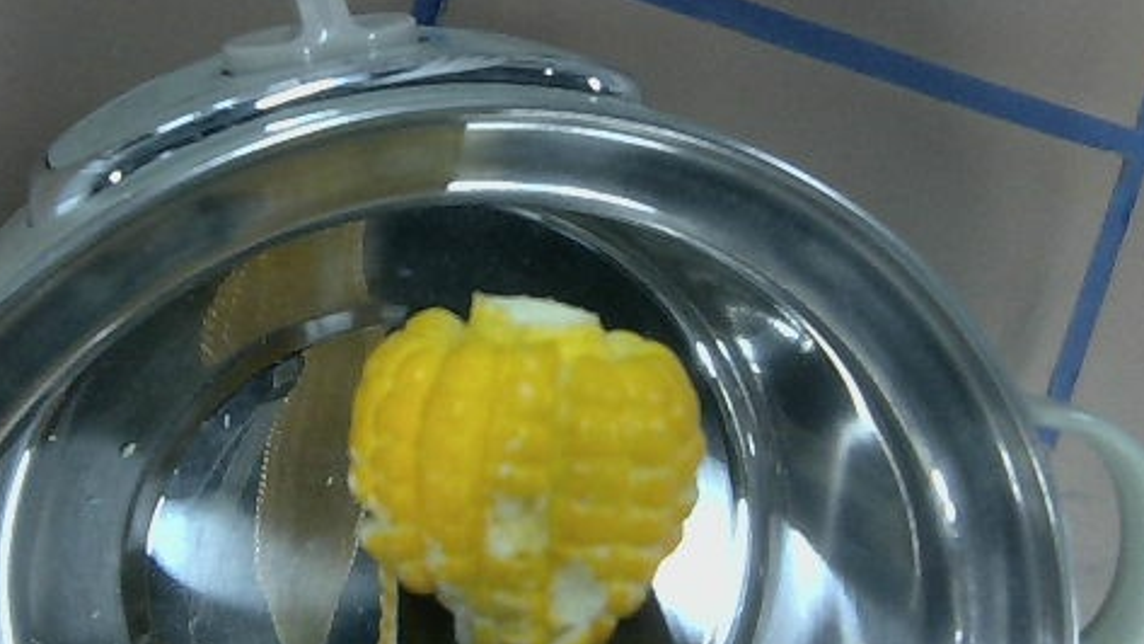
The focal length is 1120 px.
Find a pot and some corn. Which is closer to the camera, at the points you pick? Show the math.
Pot: at (83, 553), depth ≈ 26.8 cm
Corn: at (526, 439), depth ≈ 13.9 cm
Depths: 13.9 < 26.8
Closer to the camera: corn
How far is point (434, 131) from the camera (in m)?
0.186
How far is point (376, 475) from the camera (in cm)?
14.4
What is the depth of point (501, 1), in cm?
31.4
